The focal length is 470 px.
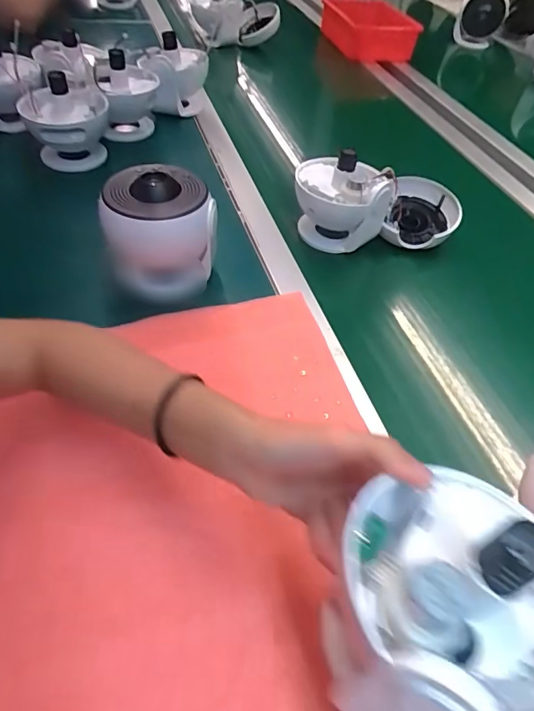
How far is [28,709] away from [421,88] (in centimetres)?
117.8

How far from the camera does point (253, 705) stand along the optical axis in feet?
0.934

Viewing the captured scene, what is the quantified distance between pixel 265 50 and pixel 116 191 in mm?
843

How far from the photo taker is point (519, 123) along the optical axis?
121.7 cm

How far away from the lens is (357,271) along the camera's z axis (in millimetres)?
645

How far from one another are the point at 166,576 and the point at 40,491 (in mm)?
120

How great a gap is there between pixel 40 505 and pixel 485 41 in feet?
5.330

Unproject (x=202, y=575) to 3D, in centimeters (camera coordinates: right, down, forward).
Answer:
(-4.6, 15.7, 33.6)

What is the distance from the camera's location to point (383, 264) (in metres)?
0.639

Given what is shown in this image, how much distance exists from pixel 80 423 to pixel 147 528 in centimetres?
10.6

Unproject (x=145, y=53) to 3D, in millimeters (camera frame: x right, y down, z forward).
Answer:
(-197, -493, 767)

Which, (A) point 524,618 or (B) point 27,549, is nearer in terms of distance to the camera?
(A) point 524,618

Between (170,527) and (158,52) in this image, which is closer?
(170,527)

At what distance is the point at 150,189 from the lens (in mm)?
461

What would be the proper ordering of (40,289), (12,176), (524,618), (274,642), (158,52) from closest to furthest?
(524,618) < (274,642) < (40,289) < (12,176) < (158,52)

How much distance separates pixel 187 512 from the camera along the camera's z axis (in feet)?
1.201

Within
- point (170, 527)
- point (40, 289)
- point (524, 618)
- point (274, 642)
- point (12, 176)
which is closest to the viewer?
point (524, 618)

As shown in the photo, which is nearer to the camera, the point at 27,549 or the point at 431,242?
the point at 27,549

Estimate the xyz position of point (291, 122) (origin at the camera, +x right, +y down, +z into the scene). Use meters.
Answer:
(0.073, -0.689, 1.389)

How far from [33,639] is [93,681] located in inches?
1.84

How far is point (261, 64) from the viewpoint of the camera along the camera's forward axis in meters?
1.150

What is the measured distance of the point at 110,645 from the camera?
0.300 metres

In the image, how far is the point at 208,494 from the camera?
14.80 inches
